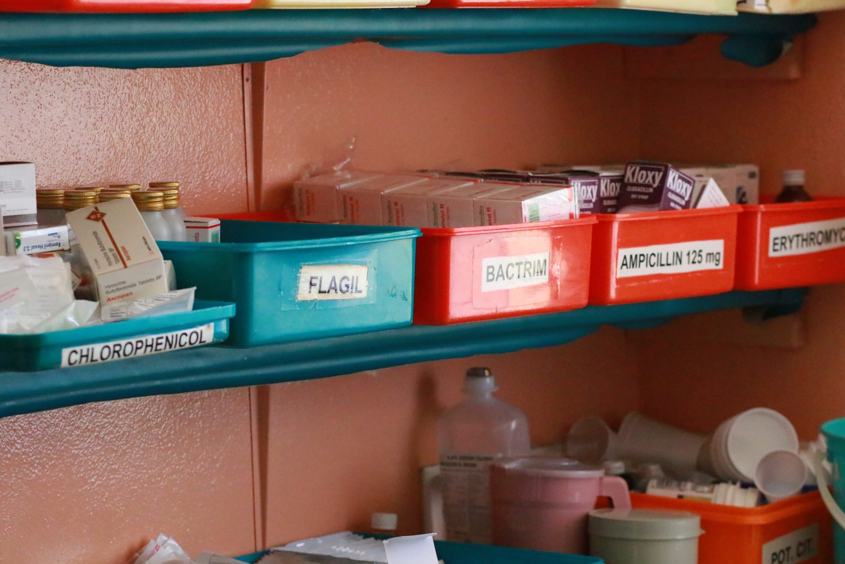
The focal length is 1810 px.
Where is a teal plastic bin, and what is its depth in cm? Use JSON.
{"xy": [303, 278], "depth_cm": 182.7}
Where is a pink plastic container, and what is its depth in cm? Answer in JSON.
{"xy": [549, 501], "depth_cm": 221.1}
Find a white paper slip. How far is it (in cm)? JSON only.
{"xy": [671, 258], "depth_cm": 215.7}
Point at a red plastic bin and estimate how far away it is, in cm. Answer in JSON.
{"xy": [502, 271], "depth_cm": 197.4}
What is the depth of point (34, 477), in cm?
200.2
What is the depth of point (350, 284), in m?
1.855
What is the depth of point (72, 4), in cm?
165.5
